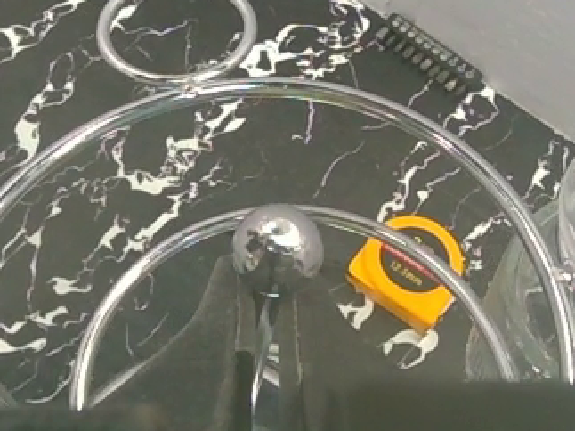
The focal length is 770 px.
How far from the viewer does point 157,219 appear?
45.5cm

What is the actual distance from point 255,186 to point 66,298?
0.420ft

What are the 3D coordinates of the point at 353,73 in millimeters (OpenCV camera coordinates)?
(44, -96, 518)

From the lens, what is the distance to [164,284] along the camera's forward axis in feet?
1.430

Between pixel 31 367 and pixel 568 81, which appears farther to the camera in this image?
pixel 568 81

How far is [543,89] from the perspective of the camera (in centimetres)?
49.9

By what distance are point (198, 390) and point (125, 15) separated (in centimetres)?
47.1

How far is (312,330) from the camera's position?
4.10 inches

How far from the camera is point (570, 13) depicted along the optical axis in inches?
17.55

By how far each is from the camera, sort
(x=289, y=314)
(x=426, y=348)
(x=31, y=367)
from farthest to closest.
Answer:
(x=426, y=348) > (x=31, y=367) > (x=289, y=314)

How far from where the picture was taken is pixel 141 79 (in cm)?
49.8

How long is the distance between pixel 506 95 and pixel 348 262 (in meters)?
0.172

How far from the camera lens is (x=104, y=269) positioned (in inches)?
17.19

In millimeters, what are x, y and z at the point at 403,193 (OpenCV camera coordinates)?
(71, -14, 479)

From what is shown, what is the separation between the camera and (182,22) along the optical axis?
0.523 meters

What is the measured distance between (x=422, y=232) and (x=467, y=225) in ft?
0.142

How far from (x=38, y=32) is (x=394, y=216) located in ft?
0.864

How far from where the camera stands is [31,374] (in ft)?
1.334

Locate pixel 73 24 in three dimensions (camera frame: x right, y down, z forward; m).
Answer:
(-0.144, -0.129, 0.513)

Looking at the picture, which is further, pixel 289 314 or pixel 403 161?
pixel 403 161

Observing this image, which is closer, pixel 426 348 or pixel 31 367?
pixel 31 367

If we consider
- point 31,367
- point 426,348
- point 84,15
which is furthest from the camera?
point 84,15

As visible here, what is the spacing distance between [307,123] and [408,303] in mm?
138
